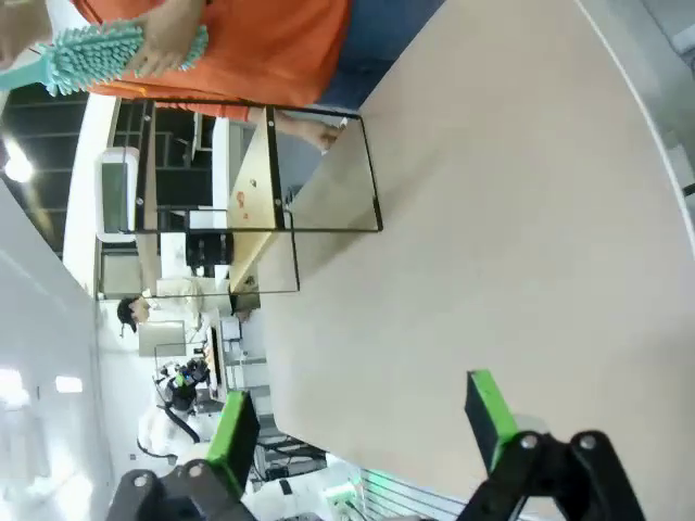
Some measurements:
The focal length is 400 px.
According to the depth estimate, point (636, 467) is 22 cm from the camera.
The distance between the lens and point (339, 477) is 108 cm.
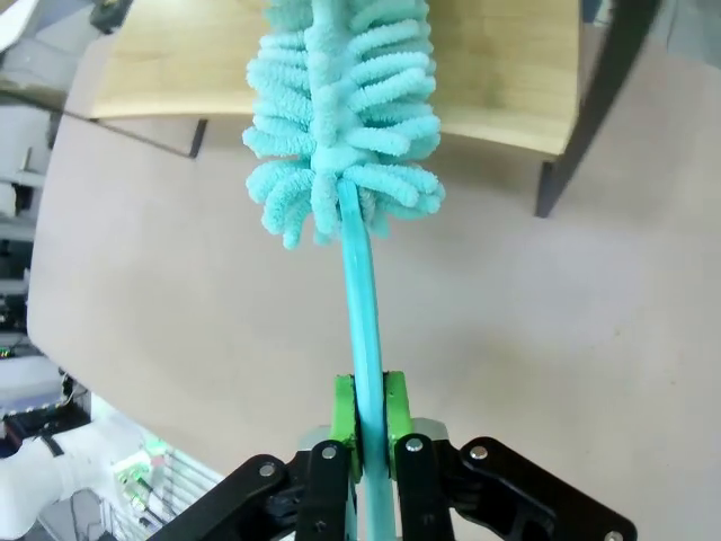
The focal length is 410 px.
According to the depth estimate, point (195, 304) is 45 cm from the camera.
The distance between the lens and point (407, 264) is 35 cm.
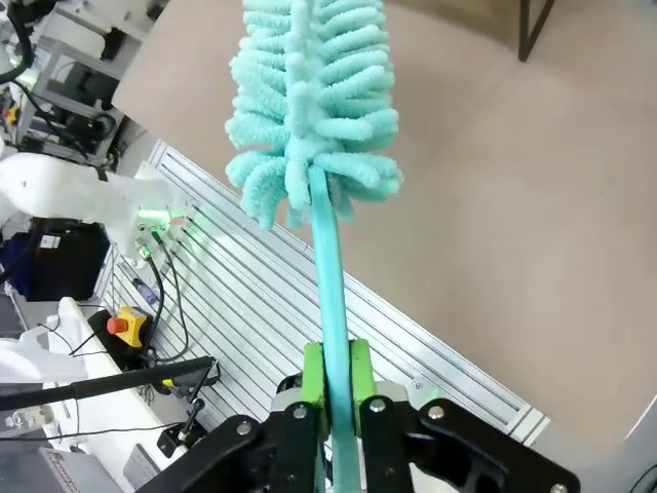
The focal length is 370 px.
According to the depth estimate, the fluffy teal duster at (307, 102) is 14 cm from the camera.
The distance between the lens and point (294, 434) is 10 cm.
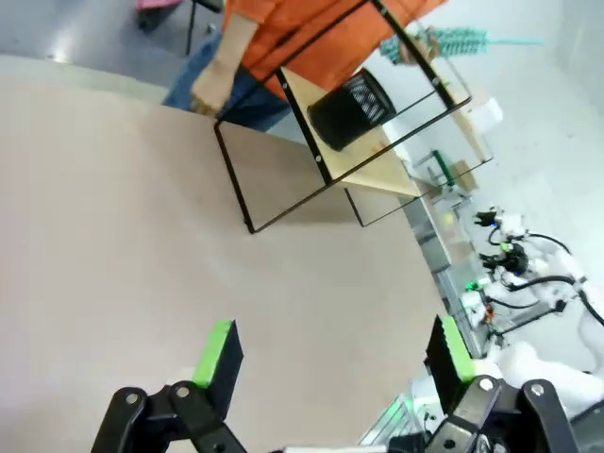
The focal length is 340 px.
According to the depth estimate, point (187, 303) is 39 cm from the camera.
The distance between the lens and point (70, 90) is 35 cm.
